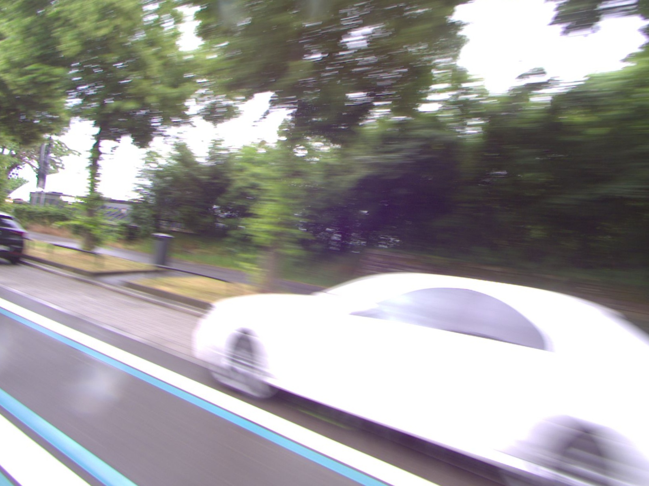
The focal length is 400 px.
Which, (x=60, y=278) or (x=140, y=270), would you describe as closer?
(x=60, y=278)

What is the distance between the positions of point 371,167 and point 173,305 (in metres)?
5.98

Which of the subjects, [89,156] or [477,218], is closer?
[89,156]

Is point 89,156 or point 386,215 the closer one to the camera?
point 89,156

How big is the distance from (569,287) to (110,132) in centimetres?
1502

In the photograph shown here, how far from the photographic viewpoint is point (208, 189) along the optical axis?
2058 centimetres

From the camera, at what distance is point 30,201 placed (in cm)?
2778

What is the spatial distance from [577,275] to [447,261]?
3.40 metres

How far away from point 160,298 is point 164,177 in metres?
12.9

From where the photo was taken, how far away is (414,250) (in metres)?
13.4

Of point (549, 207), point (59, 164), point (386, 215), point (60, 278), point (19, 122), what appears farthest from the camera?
point (59, 164)

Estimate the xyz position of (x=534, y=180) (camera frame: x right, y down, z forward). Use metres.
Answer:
(5.36, -1.53, 10.16)

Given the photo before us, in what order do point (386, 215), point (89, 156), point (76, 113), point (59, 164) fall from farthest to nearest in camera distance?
point (59, 164) → point (386, 215) → point (89, 156) → point (76, 113)

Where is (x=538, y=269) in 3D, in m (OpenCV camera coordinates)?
(5.78, 0.68, 10.68)

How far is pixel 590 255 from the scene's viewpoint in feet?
37.8

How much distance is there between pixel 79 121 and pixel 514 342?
12.7 meters

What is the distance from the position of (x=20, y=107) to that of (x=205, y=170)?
307 inches

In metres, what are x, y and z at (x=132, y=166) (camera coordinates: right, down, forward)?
(-9.81, -3.78, 20.73)

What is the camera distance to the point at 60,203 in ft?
83.4

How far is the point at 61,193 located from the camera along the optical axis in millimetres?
29676

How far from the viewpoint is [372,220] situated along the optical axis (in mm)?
16023

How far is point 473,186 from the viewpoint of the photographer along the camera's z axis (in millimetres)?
13336

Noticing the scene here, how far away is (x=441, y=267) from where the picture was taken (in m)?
12.1
